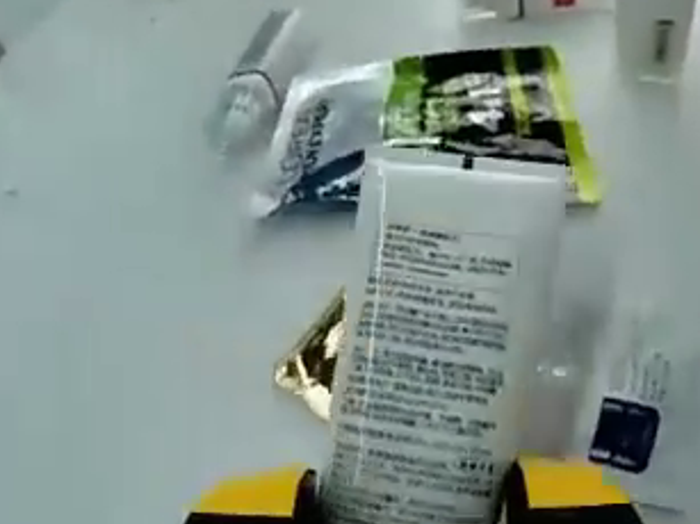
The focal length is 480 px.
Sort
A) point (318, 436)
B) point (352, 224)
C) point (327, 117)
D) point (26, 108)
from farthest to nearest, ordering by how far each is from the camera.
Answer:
point (26, 108), point (327, 117), point (352, 224), point (318, 436)

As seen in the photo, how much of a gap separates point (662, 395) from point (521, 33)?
0.231 m

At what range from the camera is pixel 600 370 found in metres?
0.147

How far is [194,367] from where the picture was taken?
0.194 m

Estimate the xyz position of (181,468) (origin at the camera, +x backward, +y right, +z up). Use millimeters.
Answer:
(-171, -68, -81)

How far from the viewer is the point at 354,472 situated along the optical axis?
100mm

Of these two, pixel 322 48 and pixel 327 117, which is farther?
pixel 322 48

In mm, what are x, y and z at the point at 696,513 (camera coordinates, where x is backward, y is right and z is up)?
(-110, 109, -82)

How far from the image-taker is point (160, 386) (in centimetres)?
19.4

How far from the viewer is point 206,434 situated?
0.579 feet

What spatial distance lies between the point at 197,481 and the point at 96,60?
18.46 inches

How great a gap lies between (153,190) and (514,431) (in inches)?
9.69

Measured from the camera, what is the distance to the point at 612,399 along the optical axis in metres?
0.139

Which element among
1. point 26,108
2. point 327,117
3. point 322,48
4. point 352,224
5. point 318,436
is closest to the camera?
point 318,436

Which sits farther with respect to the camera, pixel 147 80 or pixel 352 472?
pixel 147 80

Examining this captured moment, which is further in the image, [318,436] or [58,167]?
[58,167]

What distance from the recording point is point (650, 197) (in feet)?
0.588

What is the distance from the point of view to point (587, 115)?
0.214 meters

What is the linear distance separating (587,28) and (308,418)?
27.7cm

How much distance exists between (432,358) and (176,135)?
0.259m

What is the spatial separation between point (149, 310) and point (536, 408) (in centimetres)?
17.7

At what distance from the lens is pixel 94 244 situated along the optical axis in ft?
0.855

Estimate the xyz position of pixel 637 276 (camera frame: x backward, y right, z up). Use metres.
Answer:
(-0.162, 0.110, -0.006)
